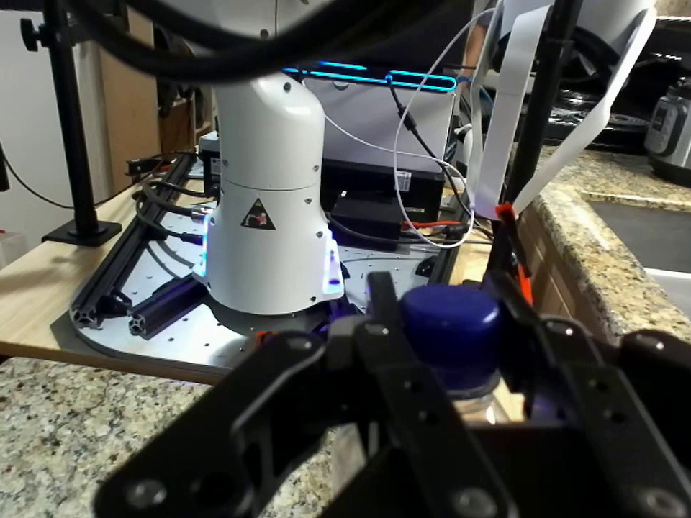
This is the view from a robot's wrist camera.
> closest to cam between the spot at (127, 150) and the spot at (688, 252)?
The spot at (688, 252)
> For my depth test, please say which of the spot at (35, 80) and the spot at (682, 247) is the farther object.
The spot at (35, 80)
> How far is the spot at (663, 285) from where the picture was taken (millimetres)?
About 1074 millimetres
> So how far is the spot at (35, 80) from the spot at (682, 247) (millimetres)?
About 2059 millimetres
